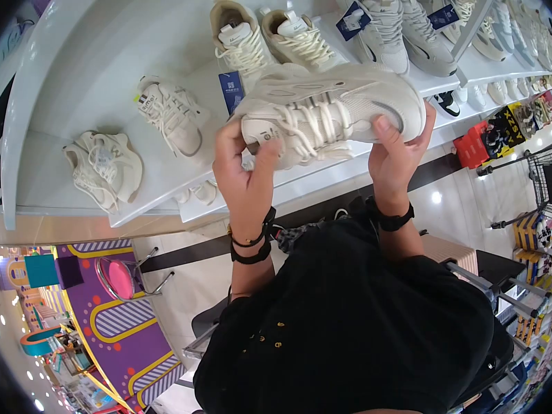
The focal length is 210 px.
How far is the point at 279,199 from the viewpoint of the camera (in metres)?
1.396

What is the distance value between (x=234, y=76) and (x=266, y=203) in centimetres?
25.0

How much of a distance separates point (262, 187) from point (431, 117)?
0.220 metres

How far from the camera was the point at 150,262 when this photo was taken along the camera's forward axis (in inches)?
68.53

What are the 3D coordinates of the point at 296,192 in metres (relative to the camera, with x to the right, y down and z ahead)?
(0.130, -0.093, 1.362)

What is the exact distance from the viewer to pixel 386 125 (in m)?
0.180

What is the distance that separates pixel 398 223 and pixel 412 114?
0.614 feet

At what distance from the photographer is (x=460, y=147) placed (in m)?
0.986

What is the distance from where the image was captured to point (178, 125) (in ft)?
1.111

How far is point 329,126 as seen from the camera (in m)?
0.197

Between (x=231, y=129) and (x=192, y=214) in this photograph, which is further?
(x=192, y=214)

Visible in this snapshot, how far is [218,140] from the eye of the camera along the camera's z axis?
0.205 metres

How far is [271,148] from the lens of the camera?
0.209 m

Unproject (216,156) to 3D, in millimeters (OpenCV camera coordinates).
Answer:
(-63, -52, 213)

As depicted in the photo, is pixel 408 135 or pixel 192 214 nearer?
pixel 408 135

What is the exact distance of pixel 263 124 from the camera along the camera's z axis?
198 mm

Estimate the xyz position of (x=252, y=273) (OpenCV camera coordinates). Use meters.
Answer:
(-0.042, 0.117, 0.359)

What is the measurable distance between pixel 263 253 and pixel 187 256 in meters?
1.675

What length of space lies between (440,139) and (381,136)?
140.6 cm

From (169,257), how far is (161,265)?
0.482 ft
